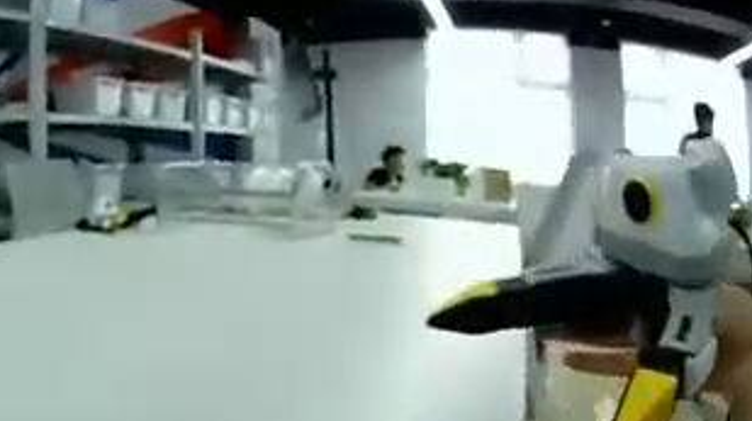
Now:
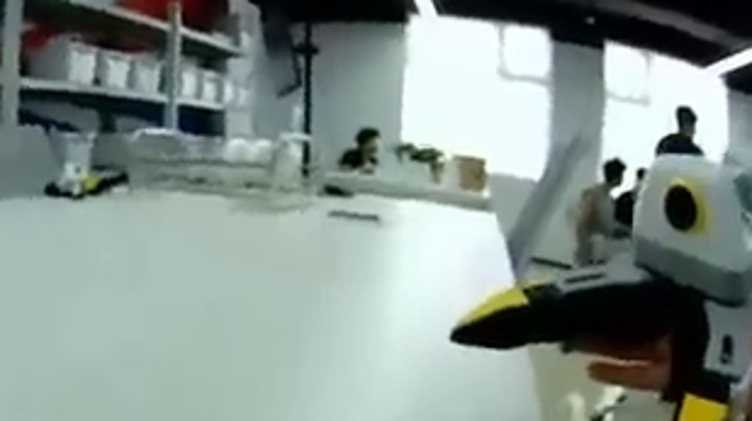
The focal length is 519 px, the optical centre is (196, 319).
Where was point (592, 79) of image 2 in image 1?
[610, 81]
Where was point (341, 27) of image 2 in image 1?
[362, 46]
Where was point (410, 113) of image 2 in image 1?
[433, 128]
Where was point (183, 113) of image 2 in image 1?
[210, 140]
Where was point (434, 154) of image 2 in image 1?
[459, 168]
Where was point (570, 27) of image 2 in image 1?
[586, 31]
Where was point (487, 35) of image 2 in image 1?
[506, 44]
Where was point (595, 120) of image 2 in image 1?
[615, 123]
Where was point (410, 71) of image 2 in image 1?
[431, 86]
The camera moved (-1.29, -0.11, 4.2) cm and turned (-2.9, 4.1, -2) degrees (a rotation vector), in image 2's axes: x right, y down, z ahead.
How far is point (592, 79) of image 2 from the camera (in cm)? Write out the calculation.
In image 1: (610, 81)
Lens distortion: too large to triangulate
Depth by eye: about 402.4 cm
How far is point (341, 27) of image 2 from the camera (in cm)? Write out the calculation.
In image 1: (362, 46)
Lens distortion: too large to triangulate
Depth by eye: about 550.1 cm
